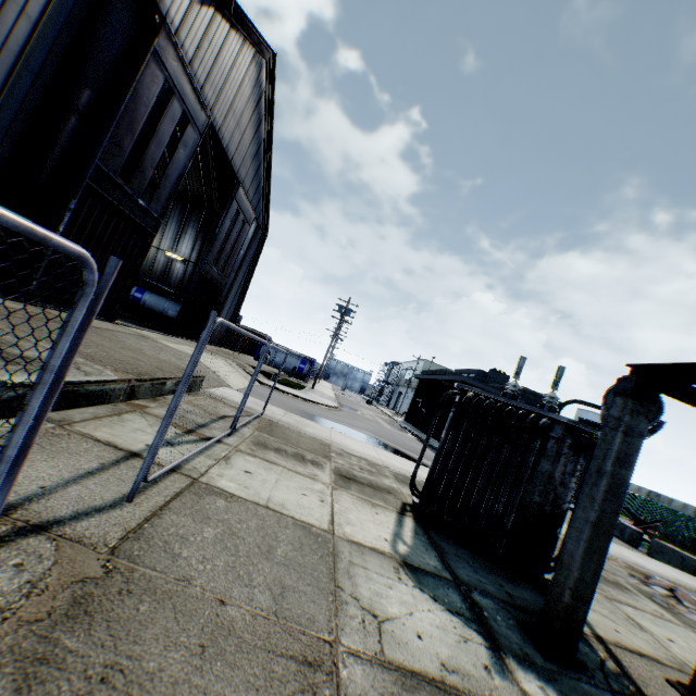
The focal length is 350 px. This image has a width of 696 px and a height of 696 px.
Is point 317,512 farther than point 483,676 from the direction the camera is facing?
Yes

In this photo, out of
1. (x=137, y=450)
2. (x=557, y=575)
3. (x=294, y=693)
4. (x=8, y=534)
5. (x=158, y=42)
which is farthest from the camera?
(x=158, y=42)

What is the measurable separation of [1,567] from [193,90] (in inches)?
697

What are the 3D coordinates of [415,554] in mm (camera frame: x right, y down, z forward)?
(1044, 3167, 5348)

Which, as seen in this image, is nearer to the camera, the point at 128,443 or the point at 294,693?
the point at 294,693

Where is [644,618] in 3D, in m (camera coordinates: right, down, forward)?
(5.69, 5.19, 6.68)

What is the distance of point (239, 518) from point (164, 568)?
4.44ft

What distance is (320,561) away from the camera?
4.05 meters

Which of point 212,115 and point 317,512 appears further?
point 212,115

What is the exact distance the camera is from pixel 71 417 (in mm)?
5215

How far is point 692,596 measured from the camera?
33.9 ft

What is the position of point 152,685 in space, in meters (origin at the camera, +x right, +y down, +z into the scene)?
(-1.14, 1.97, 2.03)

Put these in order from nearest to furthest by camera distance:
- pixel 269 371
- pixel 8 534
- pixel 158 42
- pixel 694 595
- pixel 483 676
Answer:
pixel 8 534 → pixel 483 676 → pixel 694 595 → pixel 158 42 → pixel 269 371

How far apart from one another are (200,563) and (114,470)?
185 centimetres

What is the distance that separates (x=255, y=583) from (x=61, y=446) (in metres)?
3.00

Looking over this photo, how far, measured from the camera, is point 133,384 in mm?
6969

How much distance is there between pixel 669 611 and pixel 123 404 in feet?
41.3

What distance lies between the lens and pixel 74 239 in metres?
11.9

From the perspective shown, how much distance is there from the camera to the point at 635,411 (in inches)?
171

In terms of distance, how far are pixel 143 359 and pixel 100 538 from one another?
738cm

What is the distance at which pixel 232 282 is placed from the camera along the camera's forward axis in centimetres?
2761

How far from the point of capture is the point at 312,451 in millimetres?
9094

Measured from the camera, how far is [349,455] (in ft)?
34.6
